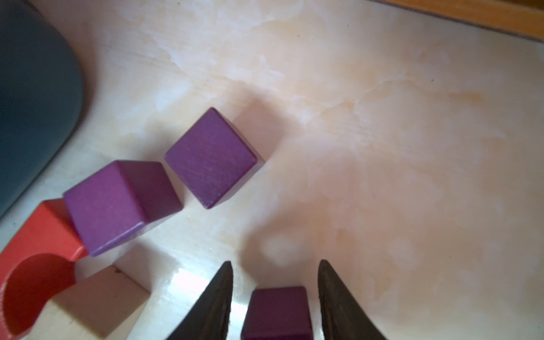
[request] If you flipped this picture across its horizontal axis, on which side of the purple brick at pixel (212, 158) would the purple cube at pixel (125, 199) be: right or left?
[reply] left
[request] Pulling a string tight with the purple brick at pixel (212, 158) as the anchor and the purple cube at pixel (125, 199) as the far end, which way does it stretch in the image, left or right?
[reply] left
